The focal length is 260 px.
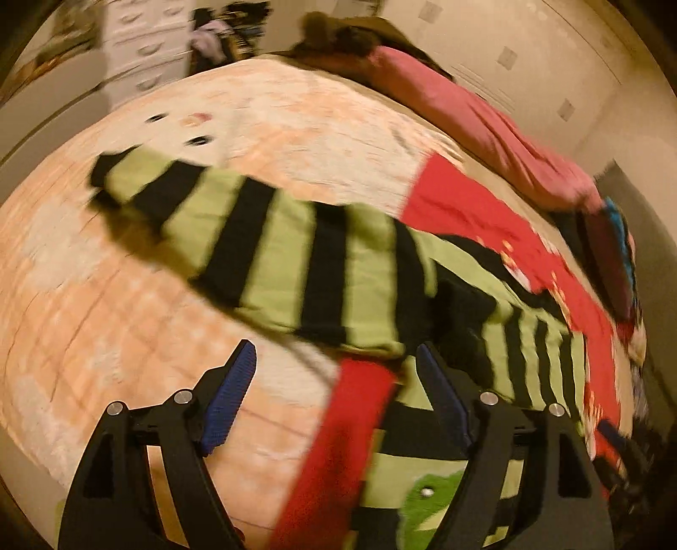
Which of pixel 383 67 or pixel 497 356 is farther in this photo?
pixel 383 67

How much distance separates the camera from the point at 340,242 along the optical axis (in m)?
0.257

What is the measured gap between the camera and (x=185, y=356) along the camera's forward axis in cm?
15.8

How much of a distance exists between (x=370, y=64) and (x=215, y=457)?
0.997 metres

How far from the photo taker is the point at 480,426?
0.196 feet

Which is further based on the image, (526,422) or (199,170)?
(199,170)

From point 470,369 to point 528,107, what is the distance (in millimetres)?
2799

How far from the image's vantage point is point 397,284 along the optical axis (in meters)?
0.247

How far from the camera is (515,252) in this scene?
39.0 cm

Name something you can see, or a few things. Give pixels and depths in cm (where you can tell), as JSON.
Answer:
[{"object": "striped sweater", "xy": [296, 262], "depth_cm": 23.2}, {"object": "white dresser", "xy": [144, 47]}, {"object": "pink pillow", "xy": [487, 123], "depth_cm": 59.9}, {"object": "red garment", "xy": [339, 444], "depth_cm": 15.2}, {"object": "peach quilt", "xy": [106, 317]}]

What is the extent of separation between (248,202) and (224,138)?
5.93 inches

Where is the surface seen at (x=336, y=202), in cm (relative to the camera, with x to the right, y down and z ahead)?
(0.0, -9.1, 29.8)

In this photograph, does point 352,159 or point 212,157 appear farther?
point 352,159

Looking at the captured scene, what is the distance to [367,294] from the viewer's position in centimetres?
23.6

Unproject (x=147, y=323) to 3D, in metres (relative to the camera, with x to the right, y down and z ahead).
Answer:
(-0.143, 0.033, 0.157)

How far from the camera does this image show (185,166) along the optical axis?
22.1 cm

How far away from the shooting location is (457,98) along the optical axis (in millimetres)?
609

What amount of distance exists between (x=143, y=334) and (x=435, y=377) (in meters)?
0.192
